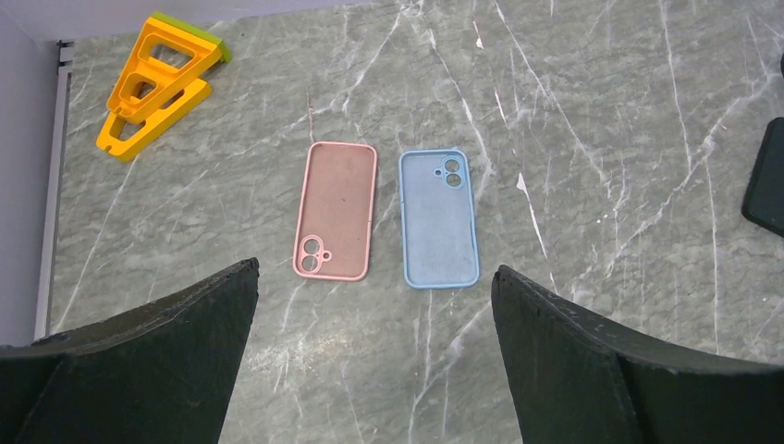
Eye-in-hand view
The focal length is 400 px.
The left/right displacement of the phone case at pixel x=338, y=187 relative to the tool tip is 5 centimeters to the left.
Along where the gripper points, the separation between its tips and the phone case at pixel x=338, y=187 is 23 centimeters.
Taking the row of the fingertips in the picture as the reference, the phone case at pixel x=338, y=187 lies above it.
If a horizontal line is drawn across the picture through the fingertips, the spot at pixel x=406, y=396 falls below it.
